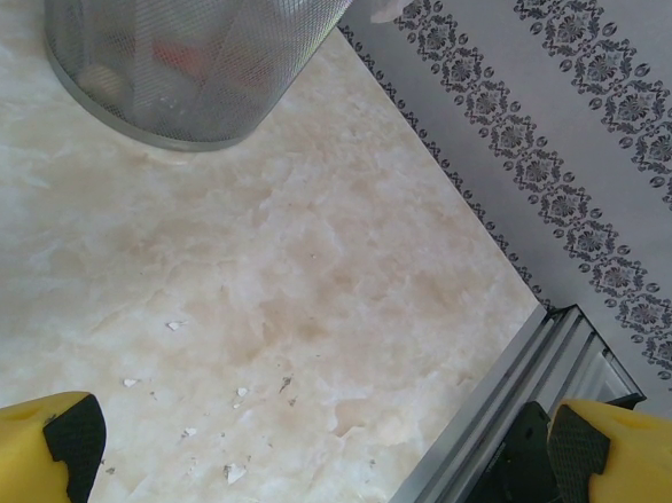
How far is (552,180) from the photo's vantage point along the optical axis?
622 millimetres

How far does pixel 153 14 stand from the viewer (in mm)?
289

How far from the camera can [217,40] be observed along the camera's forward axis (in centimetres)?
30.7

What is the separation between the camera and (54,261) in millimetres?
312

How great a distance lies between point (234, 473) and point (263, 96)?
11.86 inches

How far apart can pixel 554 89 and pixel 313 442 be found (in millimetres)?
515

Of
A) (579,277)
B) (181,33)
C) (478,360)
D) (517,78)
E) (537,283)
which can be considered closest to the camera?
(181,33)

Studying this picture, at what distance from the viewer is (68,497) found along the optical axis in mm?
81

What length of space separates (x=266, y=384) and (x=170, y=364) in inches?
3.03

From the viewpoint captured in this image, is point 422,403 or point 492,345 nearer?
point 422,403

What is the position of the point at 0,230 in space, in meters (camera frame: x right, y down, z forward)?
(-0.232, -0.014, 0.302)

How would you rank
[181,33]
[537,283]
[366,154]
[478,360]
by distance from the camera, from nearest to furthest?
[181,33]
[478,360]
[366,154]
[537,283]

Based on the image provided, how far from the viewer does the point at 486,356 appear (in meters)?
0.511

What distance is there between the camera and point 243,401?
34.1 cm

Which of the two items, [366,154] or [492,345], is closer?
[492,345]

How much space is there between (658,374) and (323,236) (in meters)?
0.515

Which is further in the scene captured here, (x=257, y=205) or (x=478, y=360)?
(x=478, y=360)

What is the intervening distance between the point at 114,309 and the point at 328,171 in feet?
0.906

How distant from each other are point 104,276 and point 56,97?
0.545ft

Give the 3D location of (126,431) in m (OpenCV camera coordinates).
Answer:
(-0.138, 0.118, 0.290)

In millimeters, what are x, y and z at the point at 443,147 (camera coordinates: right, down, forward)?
(166, -162, 707)

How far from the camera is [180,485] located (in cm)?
29.3

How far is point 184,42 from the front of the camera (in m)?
0.305
